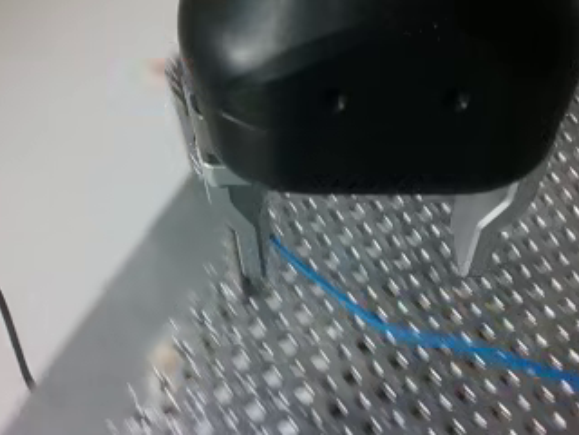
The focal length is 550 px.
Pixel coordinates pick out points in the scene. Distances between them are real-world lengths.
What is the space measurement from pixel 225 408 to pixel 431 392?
0.376 feet

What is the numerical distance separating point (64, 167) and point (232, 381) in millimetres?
195

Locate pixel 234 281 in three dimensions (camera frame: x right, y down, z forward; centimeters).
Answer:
(-3.3, 3.9, 33.5)

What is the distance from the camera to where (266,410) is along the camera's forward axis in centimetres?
29.7

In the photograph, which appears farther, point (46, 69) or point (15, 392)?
point (46, 69)

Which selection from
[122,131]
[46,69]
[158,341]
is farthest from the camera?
[46,69]

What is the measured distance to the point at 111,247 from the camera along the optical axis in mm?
357

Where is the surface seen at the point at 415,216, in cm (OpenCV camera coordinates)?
(8.3, -0.1, 35.9)

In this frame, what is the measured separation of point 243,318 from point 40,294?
12.5 cm

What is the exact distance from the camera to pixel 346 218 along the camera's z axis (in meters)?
0.36

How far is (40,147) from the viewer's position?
40.0 cm

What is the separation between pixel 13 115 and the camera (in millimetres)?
415

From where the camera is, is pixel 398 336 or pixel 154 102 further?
pixel 154 102

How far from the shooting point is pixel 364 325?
0.32 meters

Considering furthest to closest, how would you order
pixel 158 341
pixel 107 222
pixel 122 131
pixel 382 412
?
pixel 122 131
pixel 107 222
pixel 158 341
pixel 382 412

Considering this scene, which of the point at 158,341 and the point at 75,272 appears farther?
the point at 75,272

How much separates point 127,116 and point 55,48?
9.4 cm

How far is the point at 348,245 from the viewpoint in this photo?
1.143 feet

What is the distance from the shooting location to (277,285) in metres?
0.33

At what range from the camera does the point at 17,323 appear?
33.2 cm

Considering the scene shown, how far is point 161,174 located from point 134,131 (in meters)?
0.05

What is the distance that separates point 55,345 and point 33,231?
8.3 cm

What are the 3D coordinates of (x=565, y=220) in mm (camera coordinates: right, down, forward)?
(185, 2, 359)
